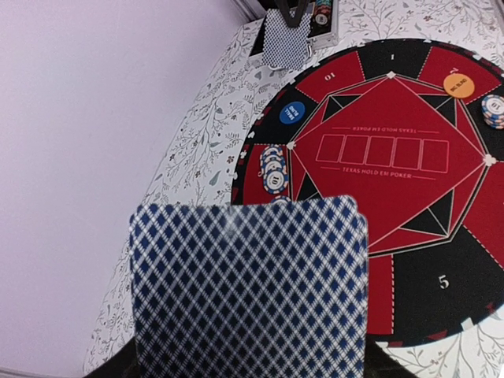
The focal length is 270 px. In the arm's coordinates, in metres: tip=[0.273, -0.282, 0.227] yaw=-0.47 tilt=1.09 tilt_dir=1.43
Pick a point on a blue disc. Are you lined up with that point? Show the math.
Blue disc: pixel (293, 112)
Where the gripper would land if lowered vertically: (251, 321)
Gap right in the picture: about -0.048 m (measured in the arm's xy plane; from this camera angle, the point appears right of the landing spot)
Gap up in the picture: about 0.336 m
Picture right, in the arm's axes = (cos(yaw), sin(yaw)) = (cos(-0.47), sin(-0.47)) = (0.892, -0.453)
Picture up, in the arm's axes = (-sin(yaw), cos(yaw)) = (0.453, 0.892)
Move = gap right * picture right + gap up * picture up = -0.048 * (0.892, -0.453) + 0.336 * (0.453, 0.892) = (0.109, 0.321) m
Target = tip + move = (0.273, -0.282) + (0.109, 0.321) = (0.382, 0.039) m
Length of the move = sqrt(0.109^2 + 0.321^2) = 0.339 m
Lined up (within 0.02 m)? 0.339 >= 0.02, so no
